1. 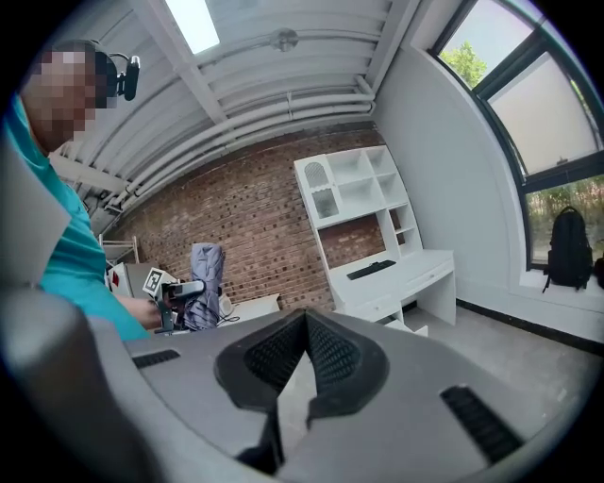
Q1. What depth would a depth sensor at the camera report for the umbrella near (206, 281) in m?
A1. 0.29

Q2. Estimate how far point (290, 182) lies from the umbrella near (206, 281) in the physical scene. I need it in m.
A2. 1.46

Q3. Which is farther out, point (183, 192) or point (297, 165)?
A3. point (183, 192)

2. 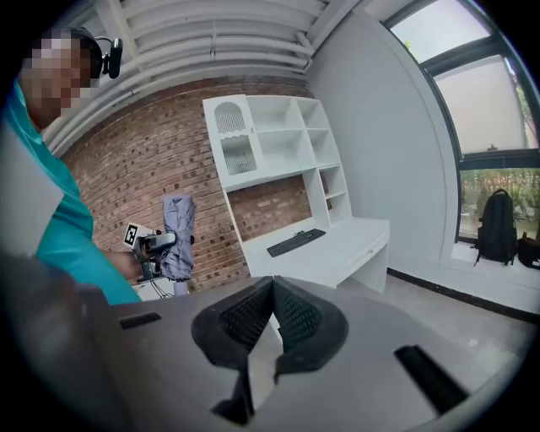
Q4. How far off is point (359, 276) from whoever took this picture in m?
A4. 1.17

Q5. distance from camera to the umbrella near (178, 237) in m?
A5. 0.26

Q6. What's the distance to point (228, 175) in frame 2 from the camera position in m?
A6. 0.72

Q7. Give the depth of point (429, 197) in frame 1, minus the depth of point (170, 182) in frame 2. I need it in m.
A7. 0.33

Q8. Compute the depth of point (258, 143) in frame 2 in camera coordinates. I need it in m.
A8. 0.76

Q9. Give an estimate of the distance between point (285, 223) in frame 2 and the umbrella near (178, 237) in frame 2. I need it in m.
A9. 1.02

